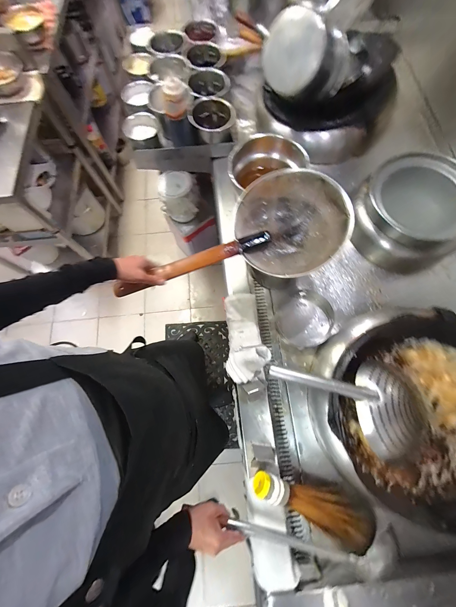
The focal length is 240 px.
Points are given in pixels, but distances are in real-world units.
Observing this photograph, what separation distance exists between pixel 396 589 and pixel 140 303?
5.220 ft

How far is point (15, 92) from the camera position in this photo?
0.896 meters

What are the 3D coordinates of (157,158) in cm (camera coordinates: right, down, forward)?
(-26.3, -54.6, 89.2)

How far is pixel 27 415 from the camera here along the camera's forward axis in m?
0.191

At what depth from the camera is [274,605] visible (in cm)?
55.0

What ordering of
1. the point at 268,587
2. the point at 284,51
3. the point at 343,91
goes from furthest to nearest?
the point at 343,91 > the point at 284,51 > the point at 268,587

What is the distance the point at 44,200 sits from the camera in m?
1.225

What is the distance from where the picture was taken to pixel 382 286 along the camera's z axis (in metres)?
0.833

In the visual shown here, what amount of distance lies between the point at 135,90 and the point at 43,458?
1.199 meters

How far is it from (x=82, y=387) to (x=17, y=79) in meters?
1.266

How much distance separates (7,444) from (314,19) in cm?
101.2

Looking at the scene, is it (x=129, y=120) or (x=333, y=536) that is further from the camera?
(x=129, y=120)

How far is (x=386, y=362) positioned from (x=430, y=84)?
1530 millimetres

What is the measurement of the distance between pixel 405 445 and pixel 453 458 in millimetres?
129

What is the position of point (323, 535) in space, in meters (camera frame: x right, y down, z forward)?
(0.241, 0.586, 0.599)

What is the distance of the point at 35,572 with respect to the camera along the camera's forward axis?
162 mm

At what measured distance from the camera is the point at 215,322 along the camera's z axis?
1.526 meters

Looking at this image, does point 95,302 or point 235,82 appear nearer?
point 235,82

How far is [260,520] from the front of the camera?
0.569 metres

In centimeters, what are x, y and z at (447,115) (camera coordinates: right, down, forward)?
(118.1, -101.4, 127.9)

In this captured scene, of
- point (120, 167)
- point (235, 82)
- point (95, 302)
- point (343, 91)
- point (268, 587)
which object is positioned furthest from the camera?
point (120, 167)

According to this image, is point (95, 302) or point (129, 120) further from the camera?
point (95, 302)

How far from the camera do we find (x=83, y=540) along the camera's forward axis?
19.4 cm
